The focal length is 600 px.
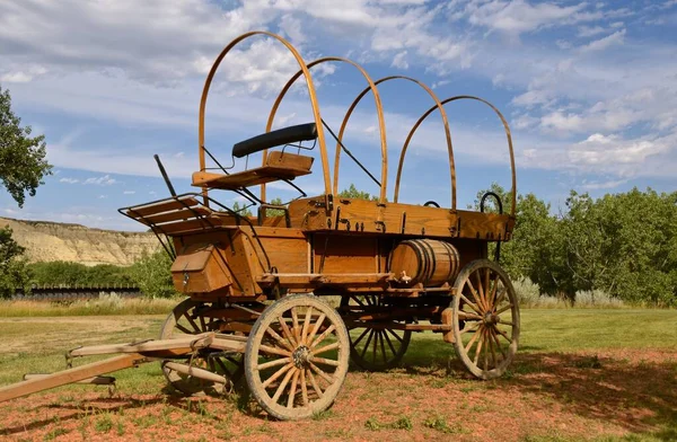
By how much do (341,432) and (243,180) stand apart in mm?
2959

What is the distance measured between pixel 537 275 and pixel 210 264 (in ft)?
165

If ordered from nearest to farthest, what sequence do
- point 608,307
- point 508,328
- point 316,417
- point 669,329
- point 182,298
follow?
1. point 316,417
2. point 669,329
3. point 508,328
4. point 608,307
5. point 182,298

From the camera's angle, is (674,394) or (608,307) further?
(608,307)

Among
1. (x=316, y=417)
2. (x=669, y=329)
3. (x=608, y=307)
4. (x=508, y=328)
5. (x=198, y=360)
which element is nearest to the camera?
(x=316, y=417)

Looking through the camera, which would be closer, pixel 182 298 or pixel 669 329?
pixel 669 329

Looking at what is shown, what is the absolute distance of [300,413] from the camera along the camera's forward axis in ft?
17.7

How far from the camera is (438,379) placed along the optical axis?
752 cm

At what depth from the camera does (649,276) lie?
138 ft

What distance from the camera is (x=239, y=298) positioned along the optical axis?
20.0 ft

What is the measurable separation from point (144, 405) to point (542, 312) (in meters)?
17.2

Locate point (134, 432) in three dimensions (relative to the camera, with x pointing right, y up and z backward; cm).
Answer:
(-171, -177, -504)

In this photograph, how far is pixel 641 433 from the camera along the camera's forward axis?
207 inches

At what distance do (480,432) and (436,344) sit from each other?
22.3ft

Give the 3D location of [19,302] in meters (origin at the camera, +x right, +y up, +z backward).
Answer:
(-12.56, -3.22, -23.66)

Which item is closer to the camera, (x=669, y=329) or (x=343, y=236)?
(x=343, y=236)

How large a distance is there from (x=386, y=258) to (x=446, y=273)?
0.75 m

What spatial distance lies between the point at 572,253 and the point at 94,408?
4660cm

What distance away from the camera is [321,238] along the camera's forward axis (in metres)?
6.42

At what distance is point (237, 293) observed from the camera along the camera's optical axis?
19.7 ft

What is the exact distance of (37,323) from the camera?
17.9 meters

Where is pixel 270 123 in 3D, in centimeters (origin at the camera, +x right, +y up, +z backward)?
(-93, 133, -816)

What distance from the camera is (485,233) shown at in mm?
8227
